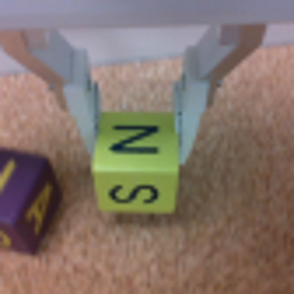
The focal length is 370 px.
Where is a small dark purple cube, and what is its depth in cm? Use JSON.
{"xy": [22, 190], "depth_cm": 15.3}
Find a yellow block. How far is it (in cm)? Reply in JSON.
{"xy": [134, 166], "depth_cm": 15.3}
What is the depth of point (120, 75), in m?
0.244
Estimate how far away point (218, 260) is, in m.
0.168
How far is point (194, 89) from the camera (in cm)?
13.9
